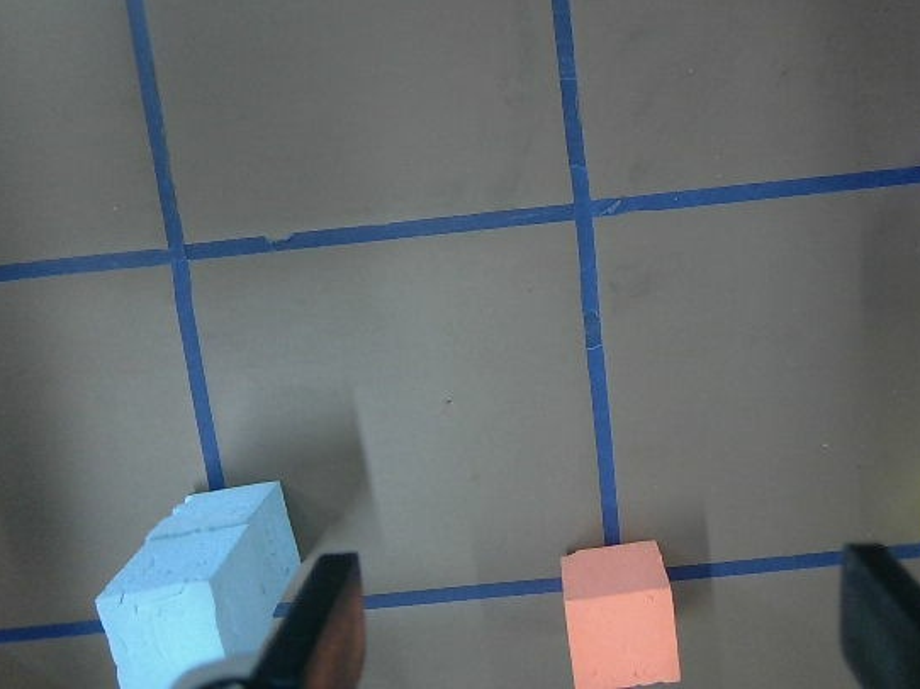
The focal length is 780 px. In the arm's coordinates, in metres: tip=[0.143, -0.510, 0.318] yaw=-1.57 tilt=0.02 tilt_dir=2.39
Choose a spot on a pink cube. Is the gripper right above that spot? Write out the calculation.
Pink cube: pixel (620, 604)
Going straight down, the gripper lands at: (566, 321)
Error right in the image ≈ 0.027 m
Error up in the image ≈ -0.156 m
Image right, in the arm's axes = (cos(yaw), sin(yaw)) = (cos(-1.57), sin(-1.57)) = (0.001, -1.000)
Image up, in the arm's axes = (-sin(yaw), cos(yaw)) = (1.000, 0.001)
Move = error right * image right + error up * image up = 0.027 * (0.001, -1.000) + (-0.156) * (1.000, 0.001) = (-0.156, -0.027) m
New position = tip + move = (0.143, -0.510) + (-0.156, -0.027) = (-0.013, -0.537) m
Length of the move = sqrt((-0.156)^2 + (-0.027)^2) = 0.158 m
Lined up (within 0.02 m)? 0.158 >= 0.02, so no
